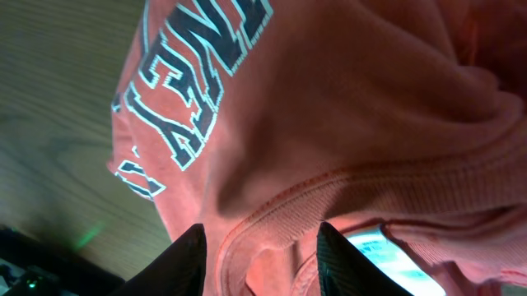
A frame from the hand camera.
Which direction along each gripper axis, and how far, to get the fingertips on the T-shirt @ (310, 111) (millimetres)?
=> 16 right; 45 up; 15 forward
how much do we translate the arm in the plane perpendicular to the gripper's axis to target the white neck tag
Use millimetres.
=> 45 right; 6 down
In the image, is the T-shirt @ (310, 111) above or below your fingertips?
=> above
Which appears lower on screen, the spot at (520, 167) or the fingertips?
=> the fingertips
